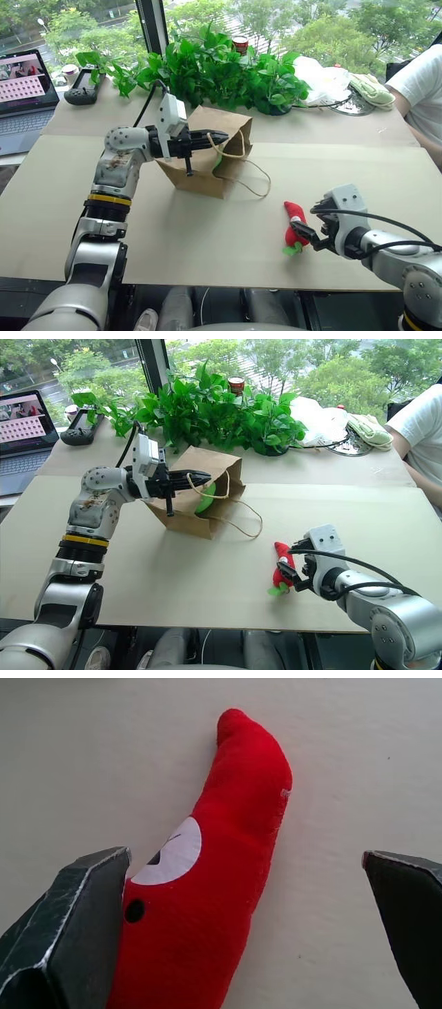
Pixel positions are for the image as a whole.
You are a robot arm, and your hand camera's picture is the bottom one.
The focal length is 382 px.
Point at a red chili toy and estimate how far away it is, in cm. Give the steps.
Position in the image: (204, 906)
Opposite edges: (150, 862), (259, 897)
Size in pixels = √((259 - 150)² + (897 - 862)²) = 114 px
Actual size ≈ 3.6 cm
Depth = focal length × actual size / size in pixels = 382 × 3.6 / 114 = 12.1 cm
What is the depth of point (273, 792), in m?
0.13
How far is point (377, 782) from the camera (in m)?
0.15
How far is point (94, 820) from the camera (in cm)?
14.9
